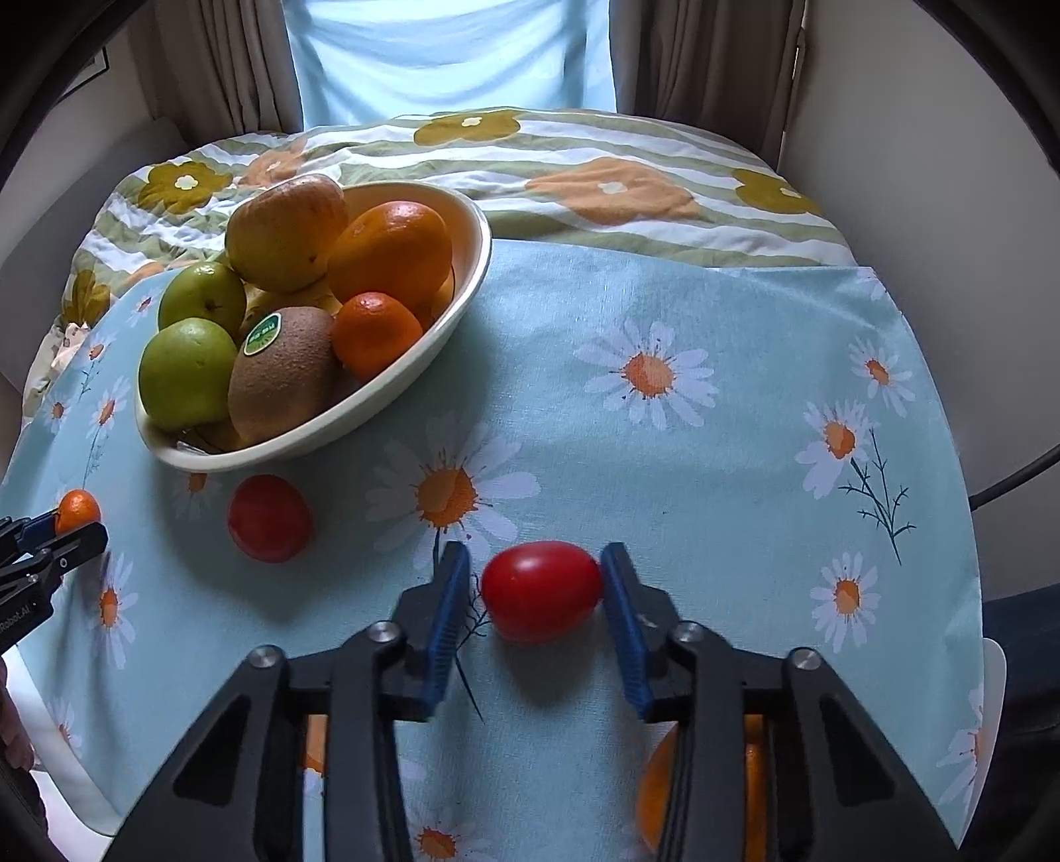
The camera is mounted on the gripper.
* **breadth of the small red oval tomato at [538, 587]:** 3.3 centimetres
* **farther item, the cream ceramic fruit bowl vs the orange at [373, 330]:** the cream ceramic fruit bowl
